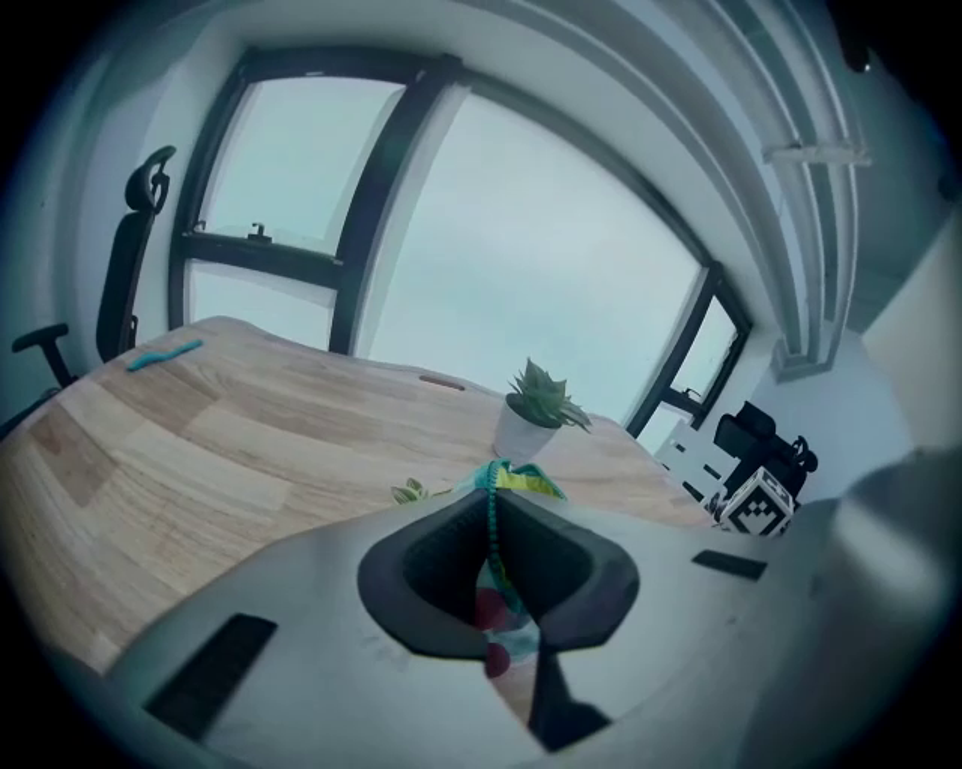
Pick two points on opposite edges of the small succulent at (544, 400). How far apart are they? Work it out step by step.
Physical span: about 14.1 cm
Edge pixels: (514, 381), (587, 426)
Span in pixels = sqrt((587 - 514)^2 + (426 - 381)^2) = 86 px
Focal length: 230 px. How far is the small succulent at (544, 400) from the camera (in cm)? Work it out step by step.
Depth = focal length * physical span / span in pixels = 230 * 14.1 / 86 = 37.7 cm
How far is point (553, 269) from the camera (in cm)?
86.1
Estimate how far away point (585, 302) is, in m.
0.950
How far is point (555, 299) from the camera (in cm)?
92.0
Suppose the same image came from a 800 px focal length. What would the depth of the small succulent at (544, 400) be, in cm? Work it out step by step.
Depth = focal length * physical span / span in pixels = 800 * 14.1 / 86 = 131.2 cm
